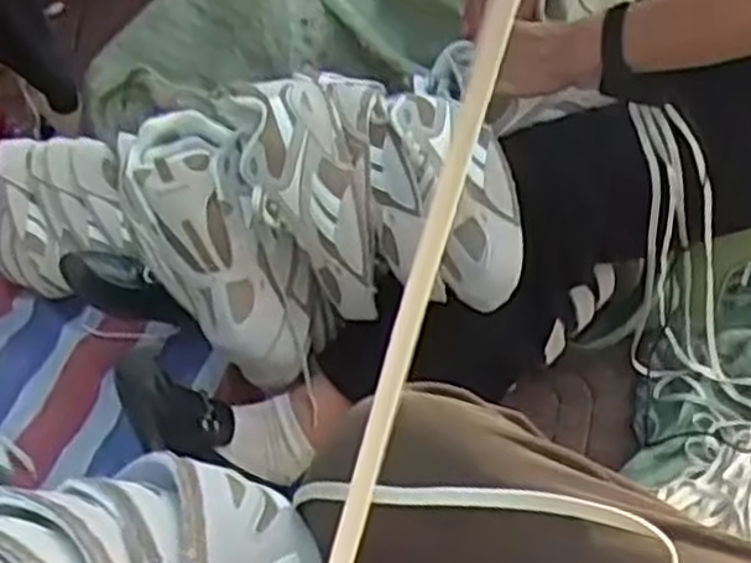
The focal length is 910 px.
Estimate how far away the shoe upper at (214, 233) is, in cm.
91.6
